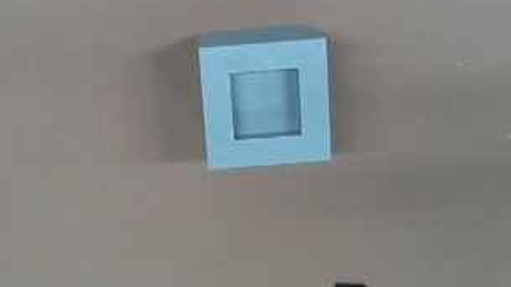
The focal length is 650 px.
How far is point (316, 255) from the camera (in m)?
0.571
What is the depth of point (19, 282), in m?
0.573
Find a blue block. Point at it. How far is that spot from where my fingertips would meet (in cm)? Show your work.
Where the fingertips would meet: pixel (154, 282), depth ~ 15.5 cm
Blue block: pixel (263, 75), depth ~ 47.2 cm
Forward = object depth - fingertip depth = 47.2 - 15.5 = 31.7 cm
Right of the fingertips ~ 6.0 cm
Down from the fingertips ~ -4.1 cm
Distance = sqrt(forward**2 + right**2 + down**2) = sqrt(31.7**2 + 6.0**2 + (-4.1)**2) = 32.5 cm
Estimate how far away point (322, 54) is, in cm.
46.1
